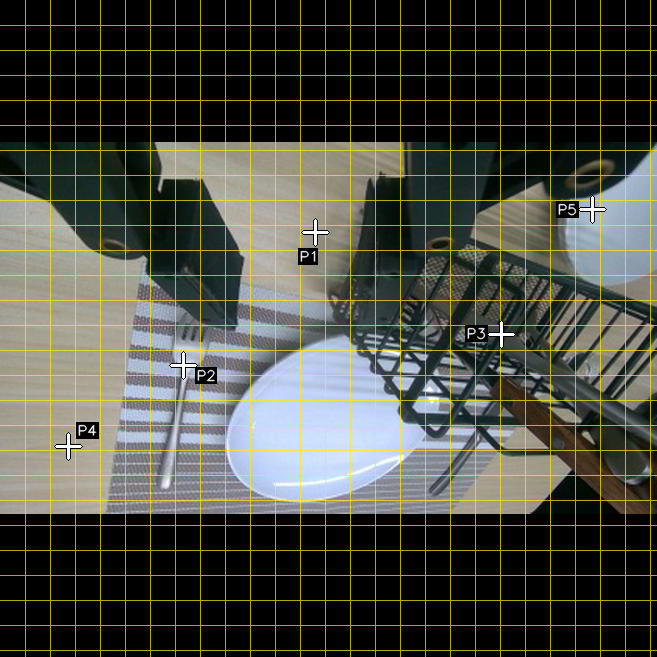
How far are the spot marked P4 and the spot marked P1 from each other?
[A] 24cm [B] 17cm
A

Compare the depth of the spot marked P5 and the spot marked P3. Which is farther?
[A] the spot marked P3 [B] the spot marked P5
B

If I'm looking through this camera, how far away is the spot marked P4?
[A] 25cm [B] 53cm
A

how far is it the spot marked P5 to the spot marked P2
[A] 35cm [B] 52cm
A

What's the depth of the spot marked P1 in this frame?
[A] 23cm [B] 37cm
A

